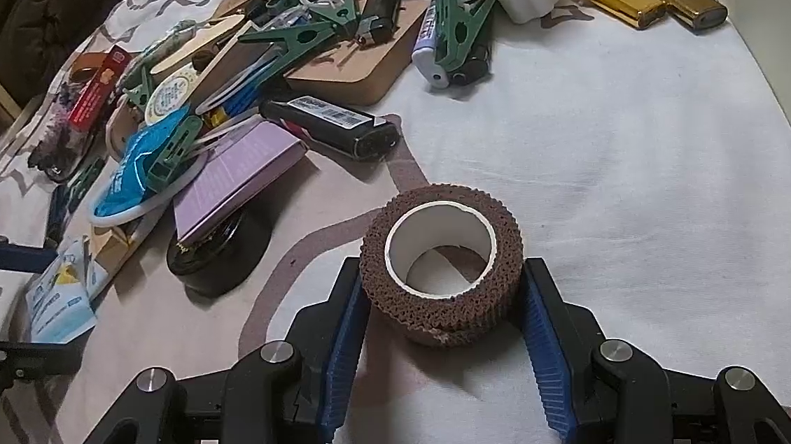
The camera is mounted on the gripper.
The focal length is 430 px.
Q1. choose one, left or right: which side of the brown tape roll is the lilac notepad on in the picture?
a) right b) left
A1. b

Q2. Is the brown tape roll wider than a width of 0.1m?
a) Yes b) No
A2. b

